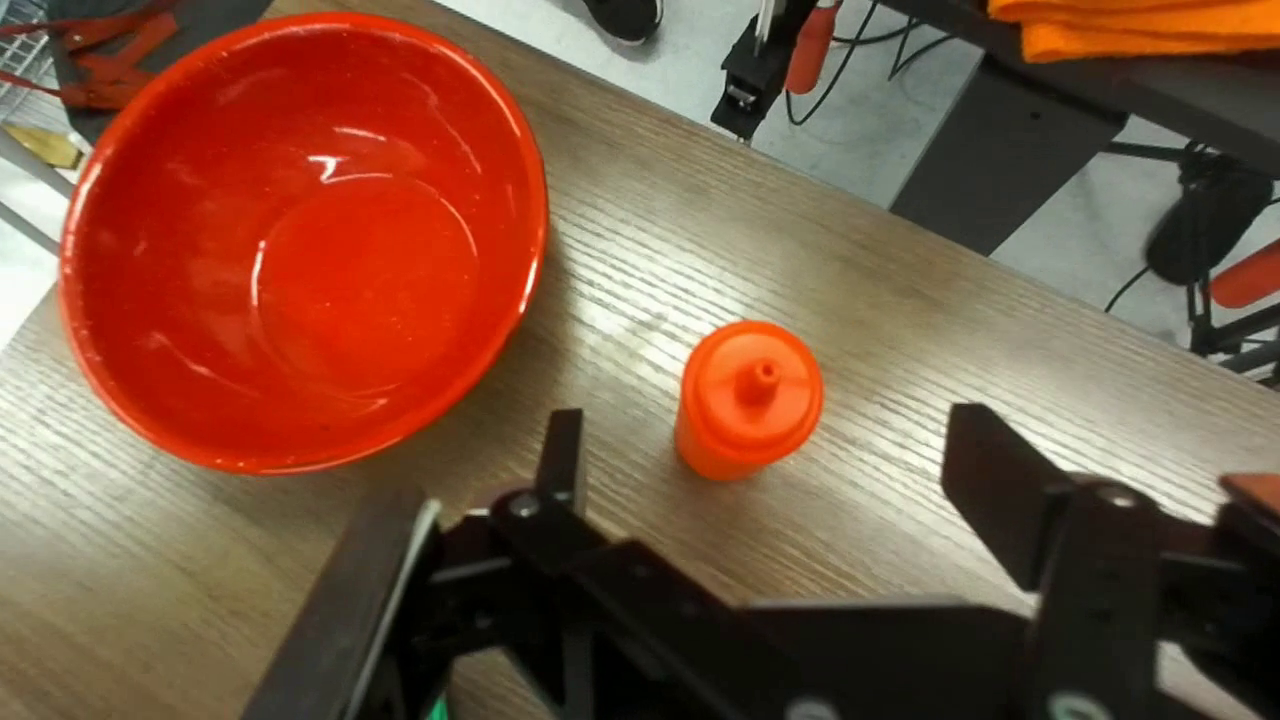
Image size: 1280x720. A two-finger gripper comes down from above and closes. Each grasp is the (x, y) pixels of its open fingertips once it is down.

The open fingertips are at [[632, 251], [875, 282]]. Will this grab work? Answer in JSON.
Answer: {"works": false, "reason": "misses"}

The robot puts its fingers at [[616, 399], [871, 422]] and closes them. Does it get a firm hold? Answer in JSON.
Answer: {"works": true}

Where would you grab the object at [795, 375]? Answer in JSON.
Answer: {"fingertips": [[653, 354], [841, 450]]}

